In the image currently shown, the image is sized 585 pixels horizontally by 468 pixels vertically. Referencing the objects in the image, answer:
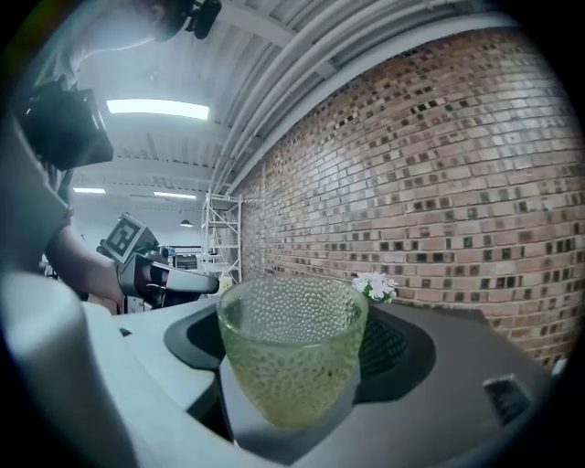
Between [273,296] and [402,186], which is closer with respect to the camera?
[273,296]

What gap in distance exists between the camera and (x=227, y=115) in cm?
161.9

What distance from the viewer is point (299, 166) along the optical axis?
122.8 cm

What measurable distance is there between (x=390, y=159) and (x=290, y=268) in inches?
45.17

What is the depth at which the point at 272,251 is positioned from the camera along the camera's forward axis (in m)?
1.53

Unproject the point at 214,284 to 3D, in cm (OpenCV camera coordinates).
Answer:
(-12.2, 8.5, 18.9)

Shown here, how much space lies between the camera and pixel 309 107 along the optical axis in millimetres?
1120

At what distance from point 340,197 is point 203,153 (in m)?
3.09

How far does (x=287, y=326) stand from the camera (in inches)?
3.91

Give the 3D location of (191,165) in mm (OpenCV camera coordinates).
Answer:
(-2503, -1587, 2766)

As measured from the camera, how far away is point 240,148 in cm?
192.2

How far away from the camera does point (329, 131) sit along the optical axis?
0.95 metres

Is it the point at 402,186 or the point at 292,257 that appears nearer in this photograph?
the point at 402,186

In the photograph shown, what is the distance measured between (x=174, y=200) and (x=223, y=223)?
3268mm

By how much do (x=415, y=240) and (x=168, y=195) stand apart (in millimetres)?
4708

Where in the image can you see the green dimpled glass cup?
(288, 353)

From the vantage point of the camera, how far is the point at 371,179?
71.2 centimetres

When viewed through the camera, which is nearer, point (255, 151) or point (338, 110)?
point (338, 110)
